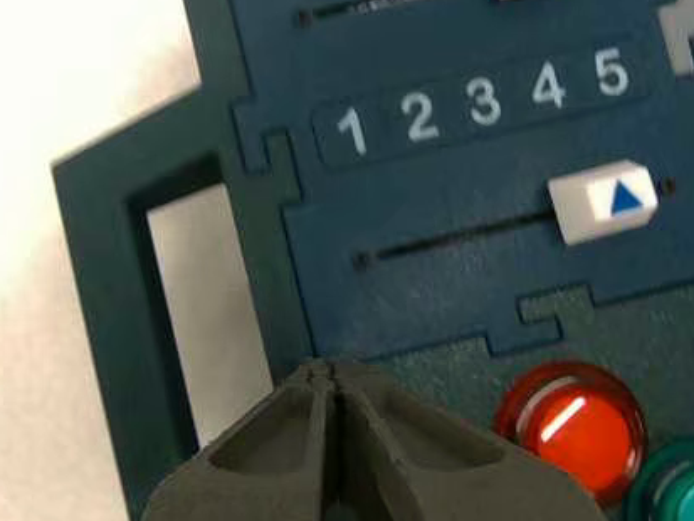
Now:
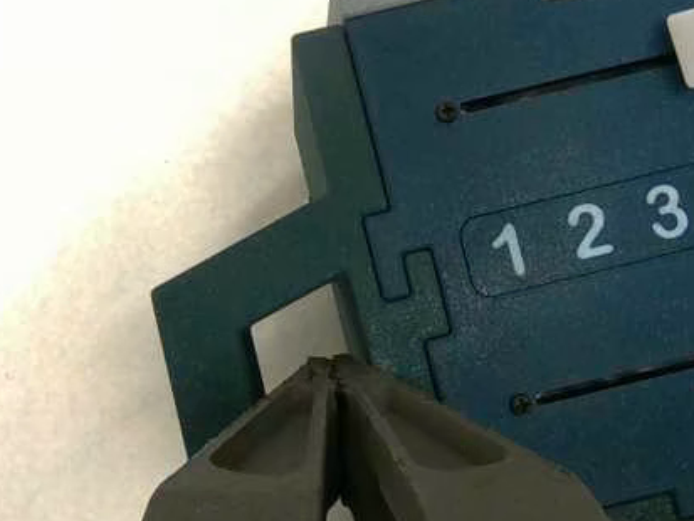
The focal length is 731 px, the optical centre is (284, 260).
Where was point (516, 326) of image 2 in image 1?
[357, 195]
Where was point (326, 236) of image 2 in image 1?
[200, 119]
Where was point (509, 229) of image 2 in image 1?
[352, 114]
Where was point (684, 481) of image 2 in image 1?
[495, 323]
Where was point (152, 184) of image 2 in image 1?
[76, 111]
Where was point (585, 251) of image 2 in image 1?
[415, 133]
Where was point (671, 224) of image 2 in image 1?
[487, 112]
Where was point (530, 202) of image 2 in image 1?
[370, 92]
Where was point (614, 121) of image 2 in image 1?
[440, 27]
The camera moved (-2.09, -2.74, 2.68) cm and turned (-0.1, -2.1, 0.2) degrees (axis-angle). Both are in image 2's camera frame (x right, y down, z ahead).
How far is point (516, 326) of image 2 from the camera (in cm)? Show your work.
Match in image 1: (357, 195)
Lens distortion: small
Without the rotation = (357, 195) rotated by (0.1, 2.1, -0.2) degrees = (384, 193)
Parallax in y = 193 - 326 = -133 px
Pixels from centre = 193 - 260 = -67 px
Depth = (focal length · move down - pixels from centre · move ahead) / parallax = (731 · (-2.74) - (-67) · 2.68) / (-133) = (-2002.94 - (-179.56)) / (-133) = -1823.38 / (-133) = 13.7 cm
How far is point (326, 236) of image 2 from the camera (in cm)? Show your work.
Match in image 1: (200, 119)
Lens distortion: small
Without the rotation = (200, 119) rotated by (0.1, 2.1, -0.2) degrees = (227, 118)
Parallax in y = 118 - 236 = -118 px
Pixels from centre = 118 - 260 = -142 px
Depth = (focal length · move down - pixels from centre · move ahead) / parallax = (731 · (-2.74) - (-142) · 2.68) / (-118) = (-2002.94 - (-380.56)) / (-118) = -1622.38 / (-118) = 13.7 cm
